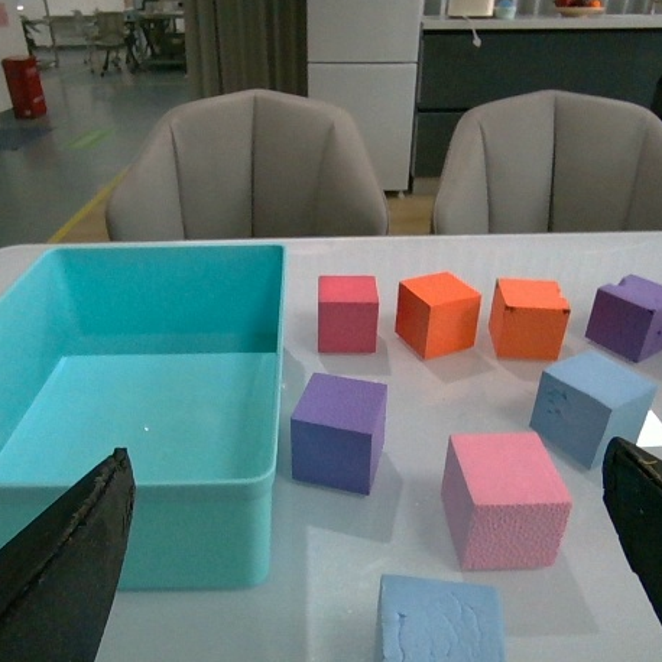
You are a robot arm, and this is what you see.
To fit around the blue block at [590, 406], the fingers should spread 3 inches.
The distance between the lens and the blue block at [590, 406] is 16 inches.
